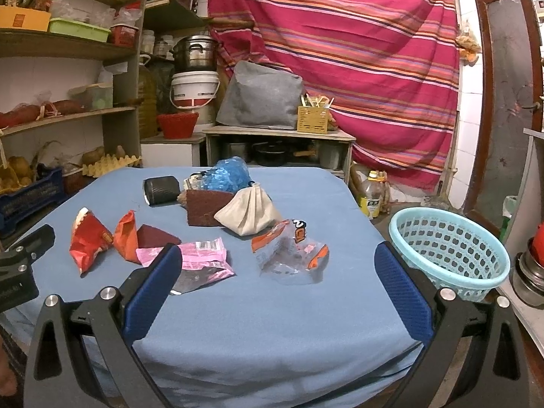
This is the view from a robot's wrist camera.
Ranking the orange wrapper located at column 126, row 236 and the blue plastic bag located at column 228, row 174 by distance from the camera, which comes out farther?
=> The blue plastic bag, it's more distant.
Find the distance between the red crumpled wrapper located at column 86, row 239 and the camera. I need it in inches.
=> Roughly 10 in.
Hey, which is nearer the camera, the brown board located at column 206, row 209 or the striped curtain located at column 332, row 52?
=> The brown board is closest.
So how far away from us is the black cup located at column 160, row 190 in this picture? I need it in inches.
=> The depth is 17 in.
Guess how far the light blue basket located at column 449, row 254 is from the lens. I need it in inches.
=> It's roughly 15 in from the lens.
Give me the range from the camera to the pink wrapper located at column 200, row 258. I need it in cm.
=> Somewhere near 27 cm.
